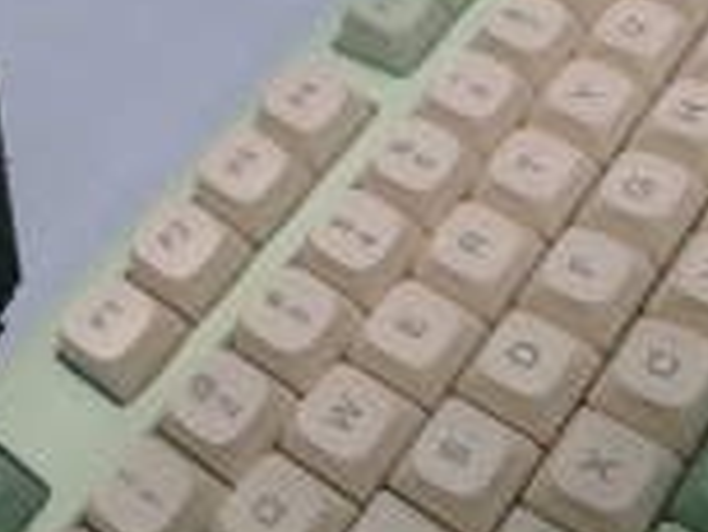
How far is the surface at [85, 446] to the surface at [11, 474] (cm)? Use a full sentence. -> A string stretched from the surface at [85, 446] to the surface at [11, 474] would measure 1.3 cm.
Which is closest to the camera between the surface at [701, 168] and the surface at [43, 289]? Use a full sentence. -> Comparing how far the surface at [701, 168] and the surface at [43, 289] are from the camera, the nearer is the surface at [701, 168].
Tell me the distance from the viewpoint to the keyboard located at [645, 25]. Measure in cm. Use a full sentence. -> The z-distance from the camera to the keyboard located at [645, 25] is 19.2 cm.
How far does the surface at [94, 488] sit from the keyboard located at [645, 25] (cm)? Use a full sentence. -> Measured in 3D, the distance from the keyboard located at [645, 25] to the surface at [94, 488] is 13.1 cm.
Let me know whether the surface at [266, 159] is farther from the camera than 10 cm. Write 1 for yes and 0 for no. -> 1
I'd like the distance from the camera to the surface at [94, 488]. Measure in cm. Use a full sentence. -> The depth at the surface at [94, 488] is 16.2 cm.
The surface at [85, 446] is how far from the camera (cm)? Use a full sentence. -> The camera is separated from the surface at [85, 446] by 17.5 cm.
